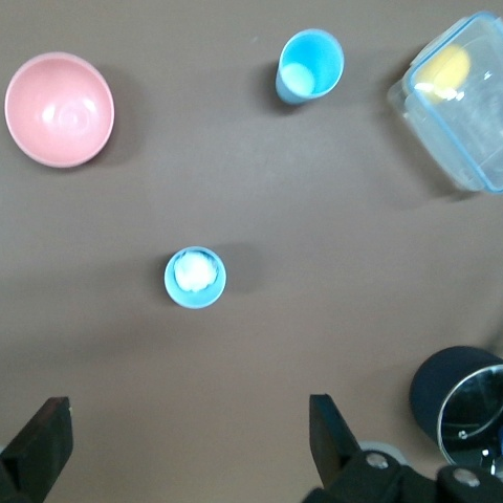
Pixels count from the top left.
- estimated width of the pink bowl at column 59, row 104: 13 centimetres
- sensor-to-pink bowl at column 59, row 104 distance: 53 centimetres
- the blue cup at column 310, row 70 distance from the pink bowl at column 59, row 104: 34 centimetres
